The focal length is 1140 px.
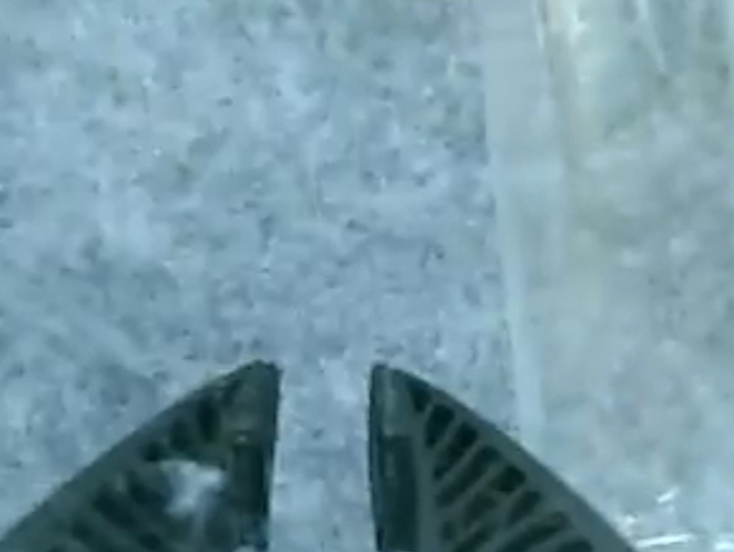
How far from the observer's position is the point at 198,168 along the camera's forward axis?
0.458ft

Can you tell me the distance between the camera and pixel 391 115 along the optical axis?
5.49 inches

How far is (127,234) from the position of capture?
0.14 m

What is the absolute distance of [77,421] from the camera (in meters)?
0.14

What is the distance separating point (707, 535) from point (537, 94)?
0.06 metres

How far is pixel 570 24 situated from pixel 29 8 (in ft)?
0.22

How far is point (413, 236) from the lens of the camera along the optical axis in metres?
0.14

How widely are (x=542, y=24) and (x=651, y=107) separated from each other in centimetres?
1.7

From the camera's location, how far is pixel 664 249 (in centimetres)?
13.8

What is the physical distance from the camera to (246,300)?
0.14 metres

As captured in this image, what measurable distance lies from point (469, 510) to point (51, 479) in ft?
0.19

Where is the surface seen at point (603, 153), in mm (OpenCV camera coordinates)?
(29, -15, 139)

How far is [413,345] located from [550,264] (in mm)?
19

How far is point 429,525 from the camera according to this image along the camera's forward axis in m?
0.10

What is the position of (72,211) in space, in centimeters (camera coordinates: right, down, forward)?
(-3.6, -0.8, 14.0)

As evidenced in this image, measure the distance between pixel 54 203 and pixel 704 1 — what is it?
8.4 cm

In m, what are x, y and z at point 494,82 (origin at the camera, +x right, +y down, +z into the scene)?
(0.016, -0.024, 0.140)

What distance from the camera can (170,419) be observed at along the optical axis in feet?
0.37
